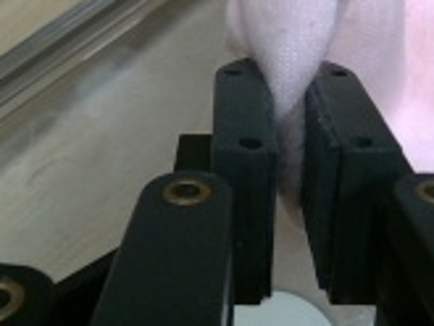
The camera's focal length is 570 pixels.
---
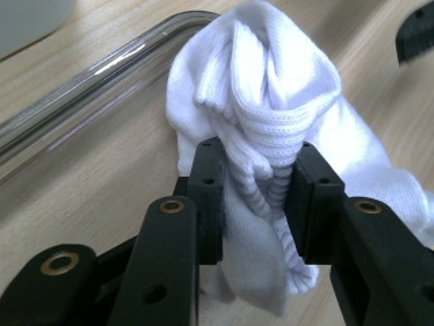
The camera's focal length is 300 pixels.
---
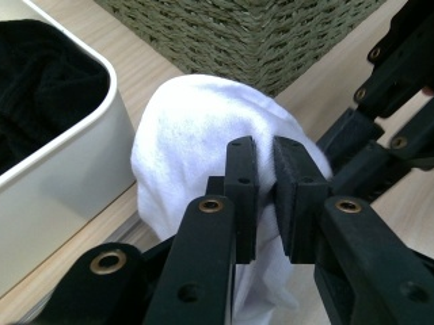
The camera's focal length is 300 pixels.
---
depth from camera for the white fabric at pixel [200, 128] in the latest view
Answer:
4.6 in.
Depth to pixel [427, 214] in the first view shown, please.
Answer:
The depth is 2.6 in.
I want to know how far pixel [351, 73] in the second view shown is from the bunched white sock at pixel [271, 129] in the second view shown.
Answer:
I get 4.8 in.
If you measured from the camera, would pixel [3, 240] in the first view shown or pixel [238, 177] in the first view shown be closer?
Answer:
Going with pixel [238, 177] in the first view shown.
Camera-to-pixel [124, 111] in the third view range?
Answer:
6.0 in or so.
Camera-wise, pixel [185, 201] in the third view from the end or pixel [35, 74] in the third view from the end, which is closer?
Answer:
Going with pixel [185, 201] in the third view from the end.
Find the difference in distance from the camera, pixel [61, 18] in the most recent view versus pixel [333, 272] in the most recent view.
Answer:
My estimate is 8.3 in.
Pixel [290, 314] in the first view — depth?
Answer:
It's about 5.6 in away.
